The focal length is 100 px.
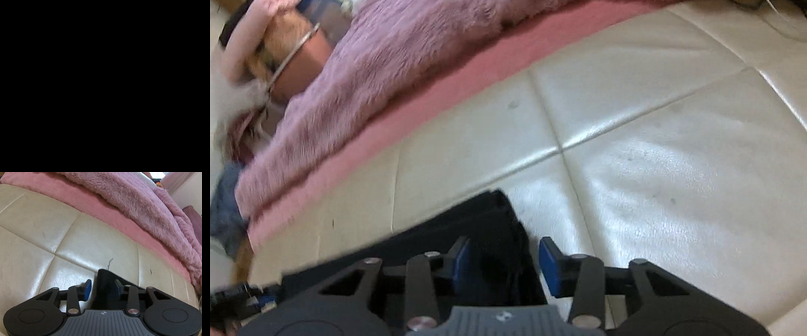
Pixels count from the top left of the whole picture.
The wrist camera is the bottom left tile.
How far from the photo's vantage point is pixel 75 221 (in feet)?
0.767

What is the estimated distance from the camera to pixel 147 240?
1.134ft

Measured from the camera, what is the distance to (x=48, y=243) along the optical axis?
0.569 ft

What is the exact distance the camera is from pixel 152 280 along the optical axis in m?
0.257

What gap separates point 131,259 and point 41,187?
0.352 m

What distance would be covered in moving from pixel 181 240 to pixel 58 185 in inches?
22.35

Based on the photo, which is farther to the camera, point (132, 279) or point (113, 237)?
point (113, 237)

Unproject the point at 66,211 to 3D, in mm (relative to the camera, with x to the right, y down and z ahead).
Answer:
(-90, -110, 236)

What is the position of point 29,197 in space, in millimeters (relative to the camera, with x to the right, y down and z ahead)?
(-205, -163, 200)

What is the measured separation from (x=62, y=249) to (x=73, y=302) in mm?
132

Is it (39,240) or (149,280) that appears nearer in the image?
(39,240)

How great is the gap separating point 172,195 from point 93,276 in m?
2.448

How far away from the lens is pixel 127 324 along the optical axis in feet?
0.151

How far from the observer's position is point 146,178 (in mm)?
1432

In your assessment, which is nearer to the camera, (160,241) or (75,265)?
(75,265)

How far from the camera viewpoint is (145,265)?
0.276m

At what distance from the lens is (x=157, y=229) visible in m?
0.343
